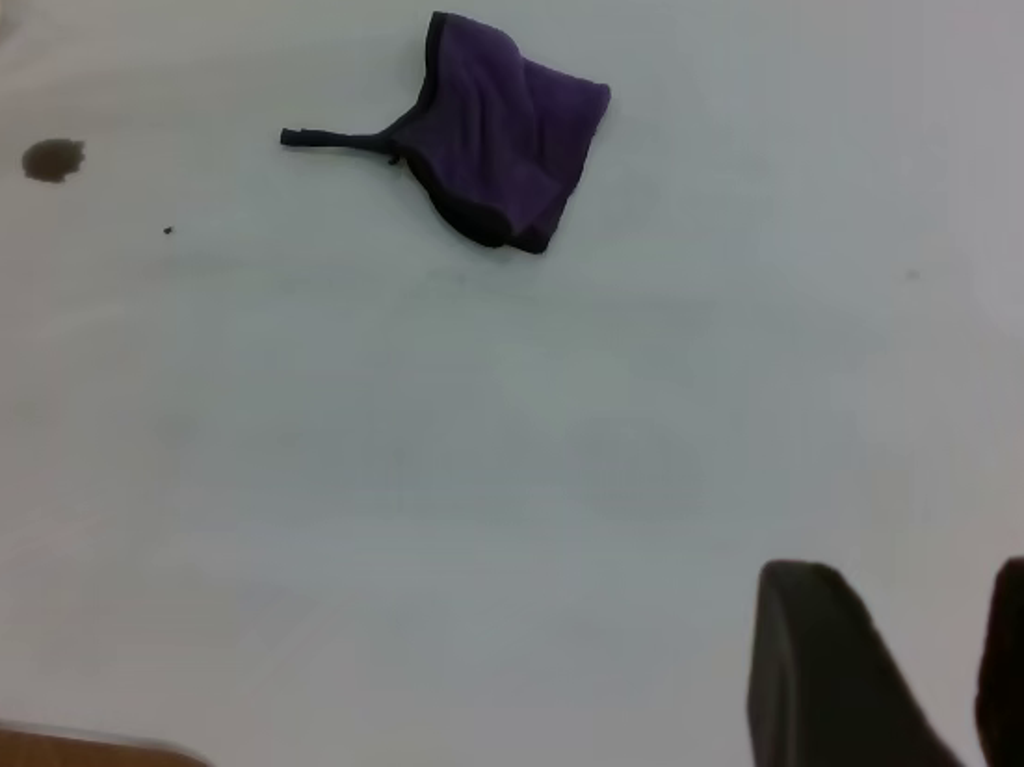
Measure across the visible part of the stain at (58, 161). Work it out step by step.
True size ≈ 3.2 cm
Endpoints: (23, 161), (82, 161)
Size in pixels = 82 − 23 = 59 px
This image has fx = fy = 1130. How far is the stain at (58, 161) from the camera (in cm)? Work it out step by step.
Distance from the camera = focal length × true size ÷ size in pixels = 1130 × 3.2 ÷ 59 = 61.3 cm
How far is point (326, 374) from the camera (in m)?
0.544
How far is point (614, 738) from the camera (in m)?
0.456
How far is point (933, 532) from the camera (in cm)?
50.1
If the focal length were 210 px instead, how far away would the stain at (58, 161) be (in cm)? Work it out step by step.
Distance from the camera = focal length × true size ÷ size in pixels = 210 × 3.2 ÷ 59 = 11.4 cm
